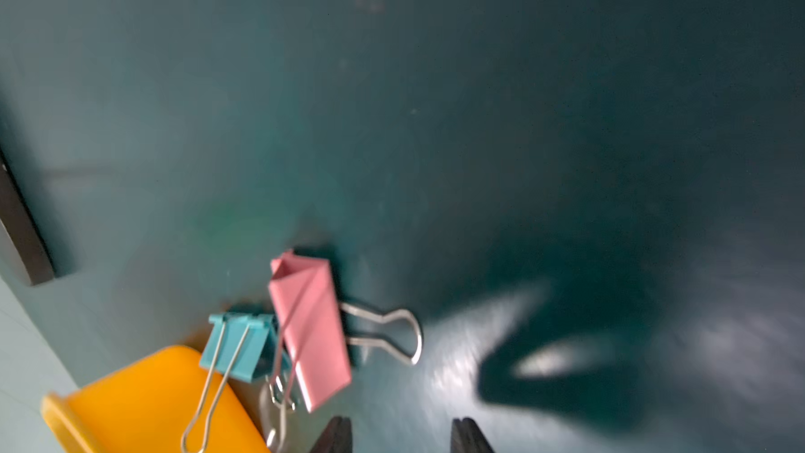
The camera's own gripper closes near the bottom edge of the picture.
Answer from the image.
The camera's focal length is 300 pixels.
Distance from the jaw tips to the pink clip at pixel (302, 282) along the approach axis? Tell me briefly. Answer: Roughly 31 millimetres ahead of the tips.
Please check if the fingers are aligned to the teal clip at pixel (251, 364) within 30 millimetres. Write 1 for yes and 0 for no. Answer: 0
How far should I advance the hand so its fingertips are level with the teal clip at pixel (251, 364)? Tell me briefly. Answer: Roughly 42 millimetres.
